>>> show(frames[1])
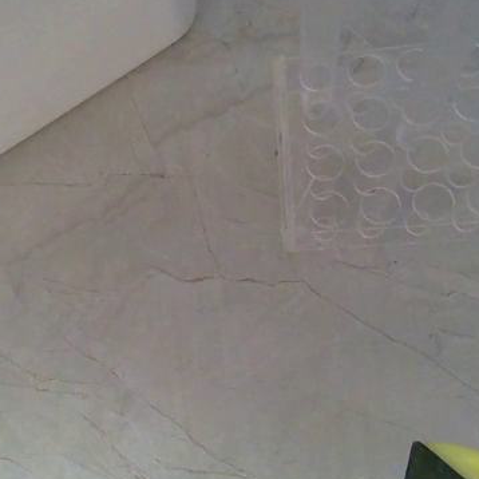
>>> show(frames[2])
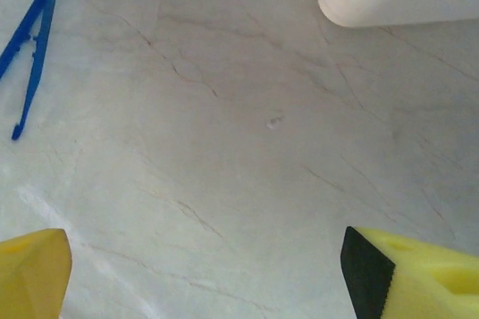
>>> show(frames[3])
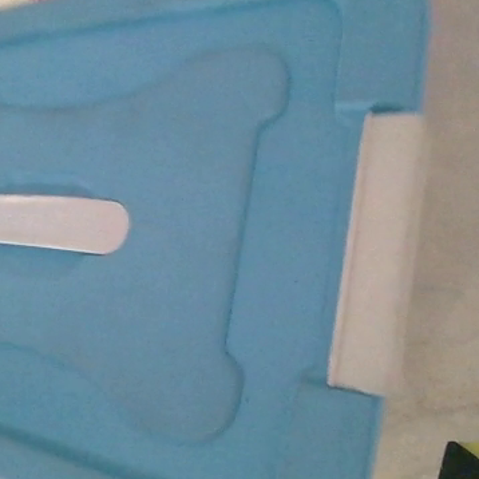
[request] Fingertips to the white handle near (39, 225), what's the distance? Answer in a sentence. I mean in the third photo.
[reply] The gap from the gripper tips to the white handle near (39, 225) is around 17.6 cm.
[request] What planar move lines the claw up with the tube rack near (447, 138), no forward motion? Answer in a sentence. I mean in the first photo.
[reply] You point straight at the tube rack near (447, 138) after moving 11.1 cm to the right and 2.5 cm up.
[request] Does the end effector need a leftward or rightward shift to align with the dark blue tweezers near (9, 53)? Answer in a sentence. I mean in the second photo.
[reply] To center on the dark blue tweezers near (9, 53), the arm must translate left.
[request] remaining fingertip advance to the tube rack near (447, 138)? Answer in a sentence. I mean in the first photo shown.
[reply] Ignoring sideways offset, the tube rack near (447, 138) is ahead of the fingertips along the gripper's axis by 16.3 cm.
